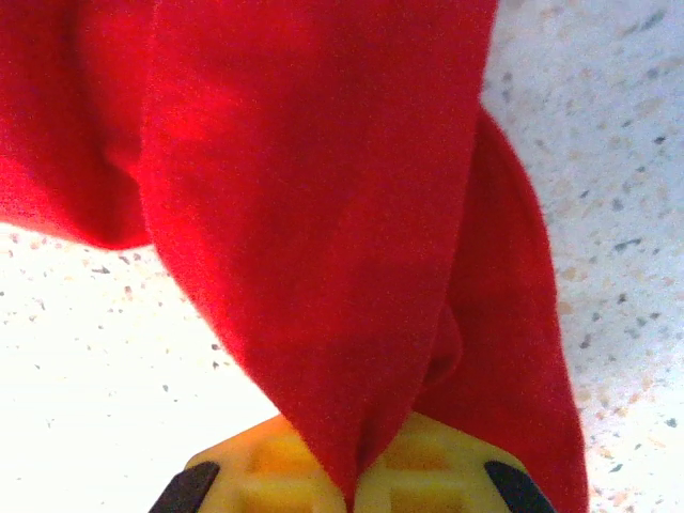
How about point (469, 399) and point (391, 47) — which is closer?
point (391, 47)

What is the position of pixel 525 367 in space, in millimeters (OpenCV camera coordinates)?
(43, 25, 99)

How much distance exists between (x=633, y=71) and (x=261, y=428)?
103 millimetres

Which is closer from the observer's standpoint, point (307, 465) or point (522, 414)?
point (307, 465)

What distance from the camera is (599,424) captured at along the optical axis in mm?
103

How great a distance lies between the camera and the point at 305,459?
6.9 cm

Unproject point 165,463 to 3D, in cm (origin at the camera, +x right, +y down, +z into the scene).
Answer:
(-5.4, 6.1, 12.5)

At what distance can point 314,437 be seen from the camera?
0.224 ft

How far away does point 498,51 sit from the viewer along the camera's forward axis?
0.293ft

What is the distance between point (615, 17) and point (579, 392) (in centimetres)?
8.4

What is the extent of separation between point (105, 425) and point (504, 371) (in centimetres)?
11.6

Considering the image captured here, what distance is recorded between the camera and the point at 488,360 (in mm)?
99

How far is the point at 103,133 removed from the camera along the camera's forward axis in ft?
0.313

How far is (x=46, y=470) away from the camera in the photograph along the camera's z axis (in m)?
0.132

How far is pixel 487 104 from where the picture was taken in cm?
9.2

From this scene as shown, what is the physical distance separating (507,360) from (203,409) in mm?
83

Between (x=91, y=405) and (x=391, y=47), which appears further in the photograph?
(x=91, y=405)

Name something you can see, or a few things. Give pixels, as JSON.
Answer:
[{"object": "red t-shirt", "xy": [321, 214]}]
